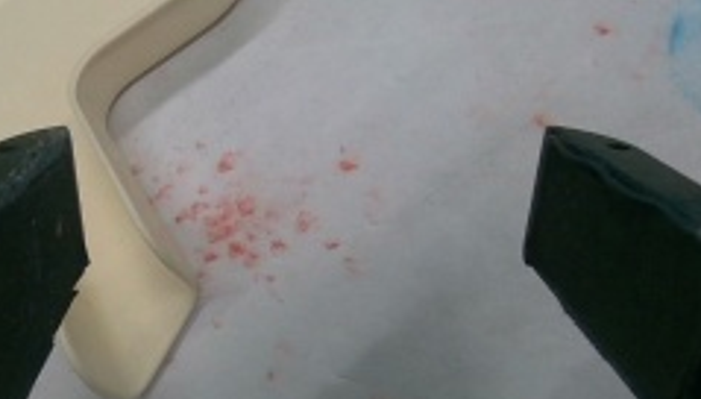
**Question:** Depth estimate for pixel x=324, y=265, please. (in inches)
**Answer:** About 5.8 in.

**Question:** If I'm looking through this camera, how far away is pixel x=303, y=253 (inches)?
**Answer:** 5.9 in or so.

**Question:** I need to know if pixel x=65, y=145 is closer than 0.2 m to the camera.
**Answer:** Yes

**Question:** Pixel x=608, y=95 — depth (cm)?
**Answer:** The camera is 15.3 cm from pixel x=608, y=95.

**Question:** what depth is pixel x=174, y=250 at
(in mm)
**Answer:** Somewhere near 145 mm.

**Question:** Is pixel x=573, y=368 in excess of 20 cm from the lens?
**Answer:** No

